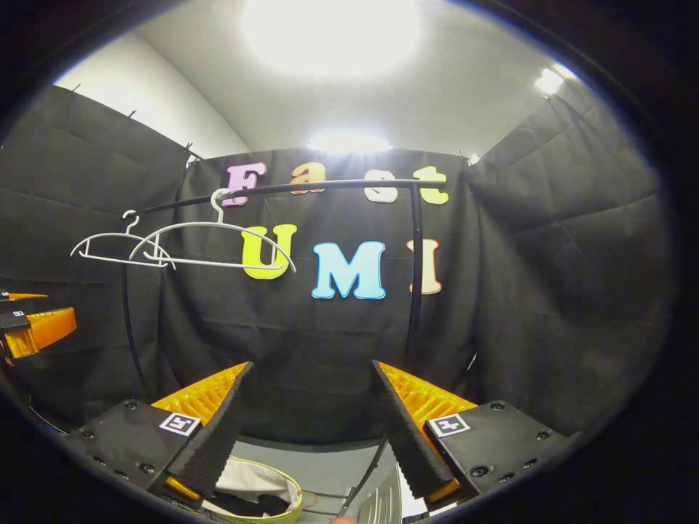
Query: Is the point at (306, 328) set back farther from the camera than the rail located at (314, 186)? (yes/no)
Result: Yes.
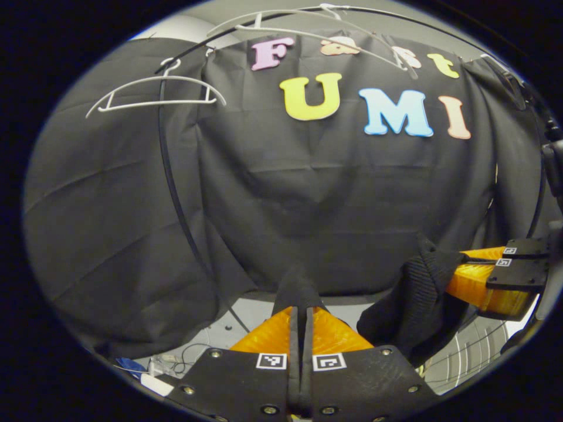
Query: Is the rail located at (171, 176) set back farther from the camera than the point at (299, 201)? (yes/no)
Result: No.
